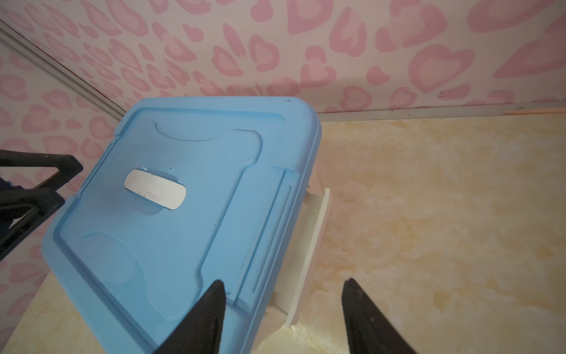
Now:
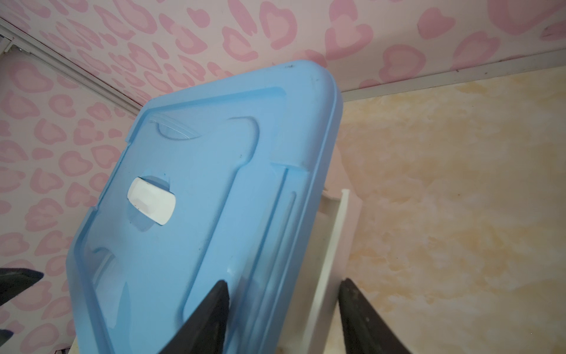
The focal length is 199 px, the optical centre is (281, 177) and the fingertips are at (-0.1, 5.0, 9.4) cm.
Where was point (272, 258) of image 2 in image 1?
[272, 233]
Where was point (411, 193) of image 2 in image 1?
[358, 195]
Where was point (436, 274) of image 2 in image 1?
[372, 253]
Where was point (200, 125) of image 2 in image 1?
[203, 130]
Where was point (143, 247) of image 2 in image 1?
[150, 226]
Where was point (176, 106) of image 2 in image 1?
[174, 109]
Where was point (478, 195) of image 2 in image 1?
[399, 198]
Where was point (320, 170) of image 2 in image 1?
[306, 173]
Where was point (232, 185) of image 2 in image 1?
[240, 180]
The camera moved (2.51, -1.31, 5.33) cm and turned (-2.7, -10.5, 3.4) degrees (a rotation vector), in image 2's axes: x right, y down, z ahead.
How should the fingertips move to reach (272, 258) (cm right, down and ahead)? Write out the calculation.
Match in image 1: (272, 233)
Lens distortion: small
Without the rotation = (272, 233) rotated by (2.7, 10.5, -3.4) degrees = (312, 223)
Parallax in x = 312 - 272 = 40 px
Pixels from centre = 312 - 281 = 31 px
Depth = (focal length * move right - pixels from centre * move ahead) / parallax = (199 * 2.51 - 31 * 5.33) / 40 = (499.49 - 165.23) / 40 = 334.26 / 40 = 8.4 cm
Right of the camera ≈ -0.4 cm
Down from the camera ≈ 3.2 cm
Offset = (right, down, depth) - fingertips = (-0.4, 3.2, 8.4) - (-0.1, 5.0, 9.4) = (-0.3, -1.8, -1.0) cm
Between the fingers? no
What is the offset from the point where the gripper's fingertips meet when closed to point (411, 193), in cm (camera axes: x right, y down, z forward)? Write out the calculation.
Match in image 1: (358, 195)
Lens distortion: small
Without the rotation = (358, 195) rotated by (2.7, 10.5, -3.4) degrees = (404, 181)
Parallax in y = 181 - 193 = -12 px
Pixels from centre = 181 - 177 = 4 px
Depth = (focal length * move down - pixels from centre * move ahead) / parallax = (199 * (-1.31) - 4 * 5.33) / (-12) = (-260.69 - 21.32) / (-12) = -282.01 / (-12) = 23.5 cm
Right of the camera ≈ 15.5 cm
Down from the camera ≈ 1.8 cm
Offset = (right, down, depth) - fingertips = (15.5, 1.8, 23.5) - (-0.1, 5.0, 9.4) = (15.6, -3.2, 14.1) cm
Between the fingers? no
